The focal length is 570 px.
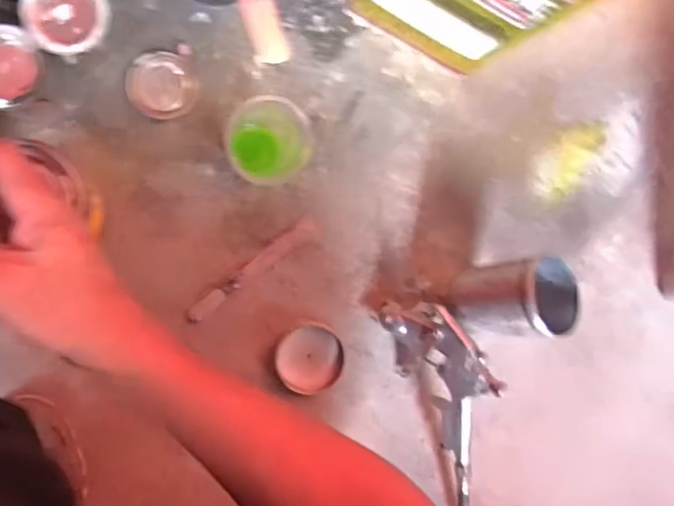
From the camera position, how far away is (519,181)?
2.260ft

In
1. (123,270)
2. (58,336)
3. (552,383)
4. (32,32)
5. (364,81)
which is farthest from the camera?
(552,383)

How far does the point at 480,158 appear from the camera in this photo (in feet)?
2.21

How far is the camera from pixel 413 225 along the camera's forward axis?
645 mm

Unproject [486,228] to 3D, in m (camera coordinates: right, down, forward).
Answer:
(0.163, -0.026, 0.674)

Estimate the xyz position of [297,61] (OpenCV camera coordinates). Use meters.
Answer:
(-0.045, -0.204, 0.614)

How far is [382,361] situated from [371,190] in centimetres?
19.0

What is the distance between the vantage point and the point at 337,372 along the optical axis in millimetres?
616

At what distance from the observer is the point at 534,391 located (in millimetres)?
699

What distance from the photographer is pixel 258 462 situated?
0.955 feet

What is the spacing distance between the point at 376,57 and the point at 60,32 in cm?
32.7

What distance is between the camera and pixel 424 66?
2.122ft

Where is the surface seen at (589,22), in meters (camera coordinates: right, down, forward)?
(0.274, -0.255, 0.691)

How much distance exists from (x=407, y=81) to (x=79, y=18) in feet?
1.13

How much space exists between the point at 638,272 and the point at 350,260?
343 millimetres

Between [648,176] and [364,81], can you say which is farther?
[648,176]

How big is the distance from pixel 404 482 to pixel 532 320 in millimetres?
266

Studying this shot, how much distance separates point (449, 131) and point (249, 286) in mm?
281

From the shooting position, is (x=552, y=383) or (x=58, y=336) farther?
(x=552, y=383)

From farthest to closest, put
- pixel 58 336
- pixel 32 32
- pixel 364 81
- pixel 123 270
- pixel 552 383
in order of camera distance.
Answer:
pixel 552 383 > pixel 364 81 > pixel 123 270 > pixel 32 32 > pixel 58 336

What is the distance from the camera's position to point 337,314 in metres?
0.63

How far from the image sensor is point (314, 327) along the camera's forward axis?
0.61 meters

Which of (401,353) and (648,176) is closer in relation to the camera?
(401,353)
